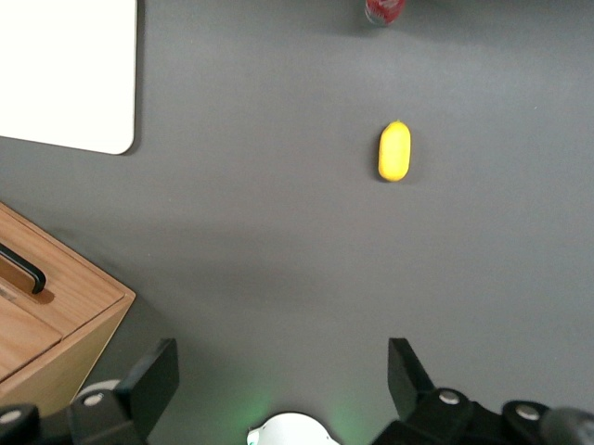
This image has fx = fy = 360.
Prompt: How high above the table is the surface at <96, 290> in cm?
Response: 5.6cm

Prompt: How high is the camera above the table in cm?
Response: 57.5cm

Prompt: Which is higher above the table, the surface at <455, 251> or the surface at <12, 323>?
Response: The surface at <12, 323>

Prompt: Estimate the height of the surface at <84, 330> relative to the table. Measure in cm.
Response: 13.4cm

